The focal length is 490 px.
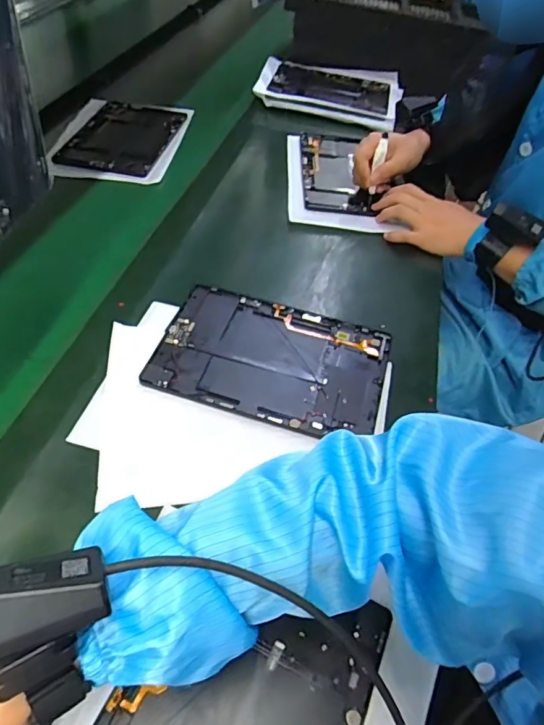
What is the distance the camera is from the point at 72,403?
18.34 inches

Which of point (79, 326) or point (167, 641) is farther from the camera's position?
point (79, 326)

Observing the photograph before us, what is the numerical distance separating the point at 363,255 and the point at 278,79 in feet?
1.726

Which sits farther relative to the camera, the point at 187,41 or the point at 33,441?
the point at 187,41

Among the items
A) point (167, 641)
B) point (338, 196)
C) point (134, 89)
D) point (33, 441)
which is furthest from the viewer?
point (134, 89)

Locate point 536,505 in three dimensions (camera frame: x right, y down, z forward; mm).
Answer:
(122, 66, 224)

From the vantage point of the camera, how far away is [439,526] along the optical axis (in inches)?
9.48

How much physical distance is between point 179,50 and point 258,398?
115.5cm

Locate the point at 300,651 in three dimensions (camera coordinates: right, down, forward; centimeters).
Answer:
(2.0, 20.5, 34.5)

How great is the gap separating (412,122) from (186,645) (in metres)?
0.763

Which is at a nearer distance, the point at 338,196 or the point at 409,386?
the point at 409,386

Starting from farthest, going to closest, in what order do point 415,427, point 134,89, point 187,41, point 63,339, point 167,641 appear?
point 187,41 > point 134,89 > point 63,339 > point 415,427 > point 167,641

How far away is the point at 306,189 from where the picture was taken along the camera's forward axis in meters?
0.762

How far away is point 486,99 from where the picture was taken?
72.0cm

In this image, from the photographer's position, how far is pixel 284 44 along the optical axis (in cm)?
104.0

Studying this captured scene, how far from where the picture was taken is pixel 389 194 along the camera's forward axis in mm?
728

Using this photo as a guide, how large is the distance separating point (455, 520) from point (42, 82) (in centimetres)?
170.7

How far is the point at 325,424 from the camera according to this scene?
1.549 feet

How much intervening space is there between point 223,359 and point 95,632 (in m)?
0.312

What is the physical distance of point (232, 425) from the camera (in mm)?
460

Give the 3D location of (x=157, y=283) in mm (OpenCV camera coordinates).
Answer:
(-138, -95, 588)

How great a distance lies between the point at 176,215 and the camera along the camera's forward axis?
680mm

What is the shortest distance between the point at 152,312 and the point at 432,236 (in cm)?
41.0
